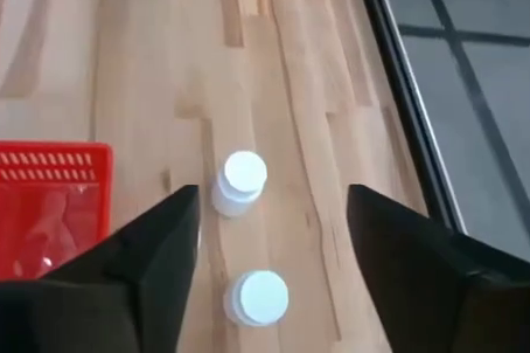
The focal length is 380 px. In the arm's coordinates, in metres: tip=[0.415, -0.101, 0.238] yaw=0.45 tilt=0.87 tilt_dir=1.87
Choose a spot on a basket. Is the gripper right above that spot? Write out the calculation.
Basket: at (20, 207)
Going straight down, the gripper lands at: (207, 298)
Gap right in the image ~ -0.166 m
Gap up in the image ~ 0.068 m
Image right, in the arm's axes = (cos(yaw), sin(yaw)) = (cos(0.45), sin(0.45)) = (0.900, 0.435)
Image up, in the arm's axes = (-sin(yaw), cos(yaw)) = (-0.435, 0.900)
Move = gap right * image right + gap up * image up = -0.166 * (0.900, 0.435) + 0.068 * (-0.435, 0.900) = (-0.179, -0.011) m
Target = tip + move = (0.415, -0.101) + (-0.179, -0.011) = (0.236, -0.112) m
Length of the move = sqrt((-0.179)**2 + (-0.011)**2) = 0.179 m
Lined up (within 0.02 m)? 0.179 >= 0.02, so no
